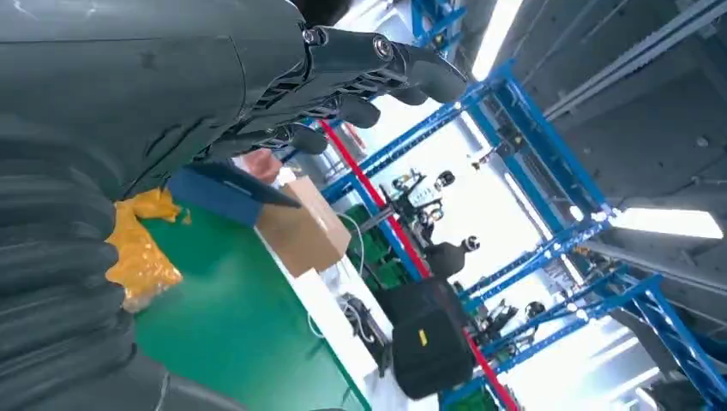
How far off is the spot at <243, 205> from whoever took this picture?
30.5 inches
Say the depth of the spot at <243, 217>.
31.1 inches
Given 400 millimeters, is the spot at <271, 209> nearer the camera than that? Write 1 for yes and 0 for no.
0
